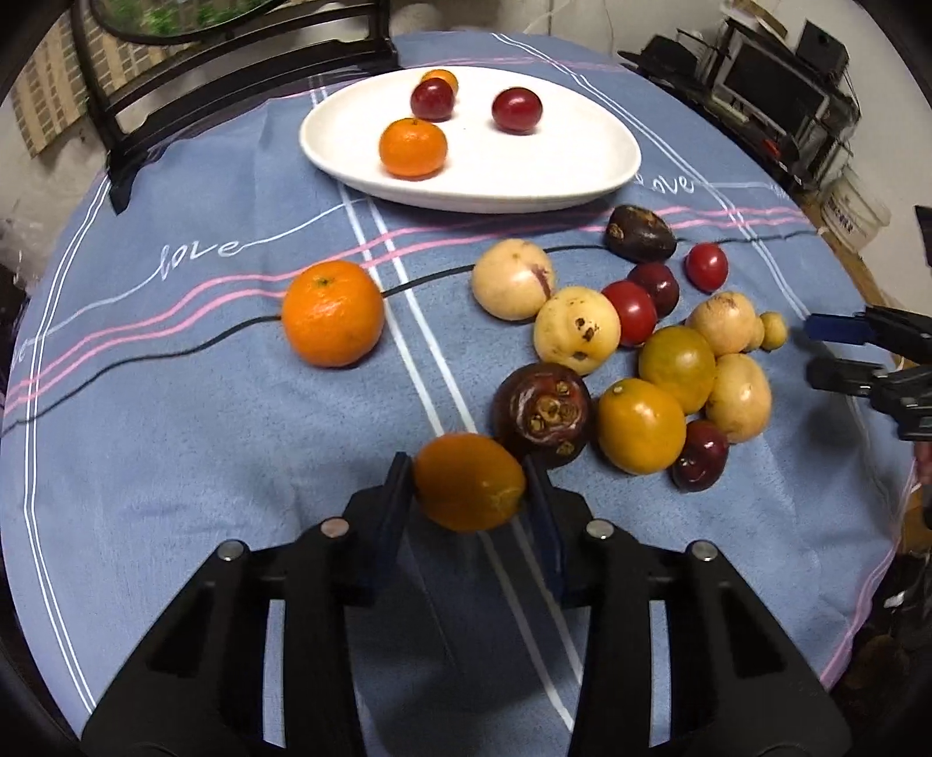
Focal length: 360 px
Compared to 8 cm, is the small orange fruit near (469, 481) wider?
no
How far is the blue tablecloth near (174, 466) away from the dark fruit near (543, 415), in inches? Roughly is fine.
7 in or so.
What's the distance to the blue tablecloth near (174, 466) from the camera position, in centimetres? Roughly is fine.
It's roughly 12 cm from the lens.
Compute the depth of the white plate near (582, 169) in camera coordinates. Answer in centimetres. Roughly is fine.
Its depth is about 23 cm.
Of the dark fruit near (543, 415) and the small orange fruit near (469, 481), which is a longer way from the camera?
The dark fruit is farther.
